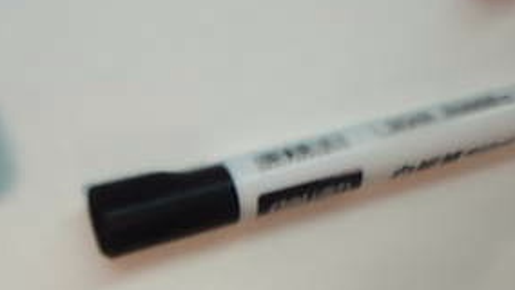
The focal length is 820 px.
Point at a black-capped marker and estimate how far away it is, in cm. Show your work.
Position in the image: (341, 162)
Endpoints: (342, 130), (357, 190)
Size in the image = sqrt((357 - 342)^2 + (190 - 130)^2) = 62 px
Actual size: about 1.5 cm
Distance = focal length * actual size / size in the image = 820 * 1.5 / 62 = 19.8 cm
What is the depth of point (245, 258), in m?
0.20
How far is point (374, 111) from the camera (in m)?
0.21
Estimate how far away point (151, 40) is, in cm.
19.5
